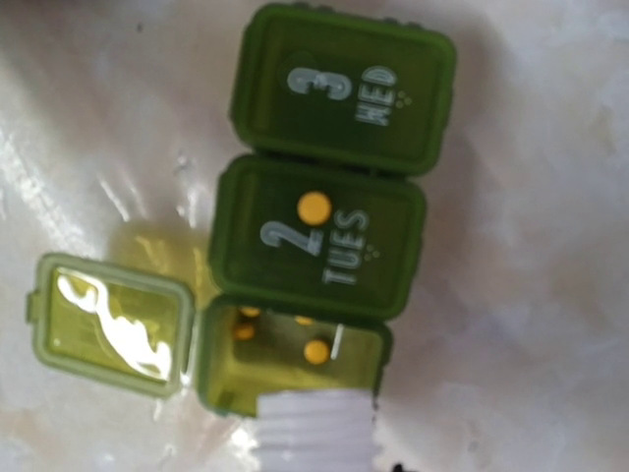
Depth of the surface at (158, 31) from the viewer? 11.6 cm
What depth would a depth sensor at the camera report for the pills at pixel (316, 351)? 11.4 cm
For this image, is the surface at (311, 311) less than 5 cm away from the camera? no
